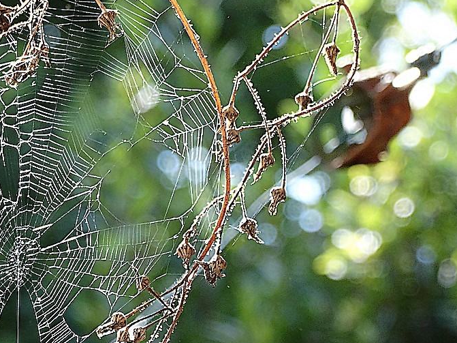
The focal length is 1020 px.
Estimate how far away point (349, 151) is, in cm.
47.6
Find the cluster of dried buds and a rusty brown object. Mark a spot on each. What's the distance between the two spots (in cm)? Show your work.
Cluster of dried buds: at (122, 331), depth ≈ 34.1 cm
Rusty brown object: at (379, 117), depth ≈ 45.6 cm
Gap across the image ≈ 13.8 cm
Depth gap = 45.6 - 34.1 = 11.5 cm
Straight-line distance = sqrt(gap across the image^2 + depth gap^2) = sqrt(13.8^2 + 11.5^2) = 18.0 cm
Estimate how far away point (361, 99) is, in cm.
47.2
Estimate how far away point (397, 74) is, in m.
0.444
